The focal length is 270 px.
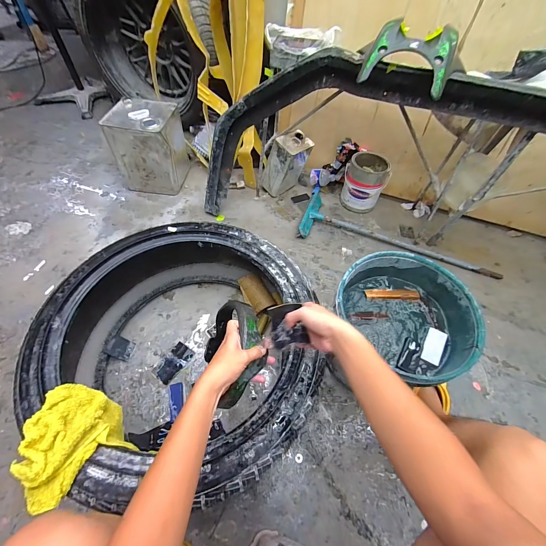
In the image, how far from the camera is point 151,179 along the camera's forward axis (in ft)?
3.931

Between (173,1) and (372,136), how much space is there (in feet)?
3.063

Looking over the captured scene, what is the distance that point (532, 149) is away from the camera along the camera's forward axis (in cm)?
109.3

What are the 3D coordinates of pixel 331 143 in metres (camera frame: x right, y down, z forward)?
(0.264, -0.581, 1.213)

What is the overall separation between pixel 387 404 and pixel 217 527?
0.553 metres

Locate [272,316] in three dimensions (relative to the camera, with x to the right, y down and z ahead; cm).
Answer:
(0.0, 7.7, 48.3)

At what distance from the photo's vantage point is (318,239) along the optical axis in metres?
1.132

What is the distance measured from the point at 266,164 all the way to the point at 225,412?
101.0 centimetres

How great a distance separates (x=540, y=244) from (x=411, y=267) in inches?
36.10

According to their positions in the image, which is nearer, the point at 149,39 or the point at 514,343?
the point at 514,343

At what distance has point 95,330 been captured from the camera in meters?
0.824

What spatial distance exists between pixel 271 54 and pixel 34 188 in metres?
1.173

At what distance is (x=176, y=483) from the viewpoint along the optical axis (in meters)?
0.296

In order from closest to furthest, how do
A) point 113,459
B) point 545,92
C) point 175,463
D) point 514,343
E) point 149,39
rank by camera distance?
point 175,463
point 113,459
point 545,92
point 514,343
point 149,39

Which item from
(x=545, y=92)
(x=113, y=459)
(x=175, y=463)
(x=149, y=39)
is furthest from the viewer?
(x=149, y=39)

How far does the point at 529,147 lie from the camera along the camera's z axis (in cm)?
110.6

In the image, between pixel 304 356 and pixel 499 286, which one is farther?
pixel 499 286

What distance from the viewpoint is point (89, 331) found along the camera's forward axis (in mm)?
812

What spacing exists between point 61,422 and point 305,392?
437mm

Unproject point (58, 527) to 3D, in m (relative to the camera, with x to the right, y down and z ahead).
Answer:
(-0.214, 0.254, 0.271)

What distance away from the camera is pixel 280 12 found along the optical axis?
1.059 metres

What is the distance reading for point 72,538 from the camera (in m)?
0.270
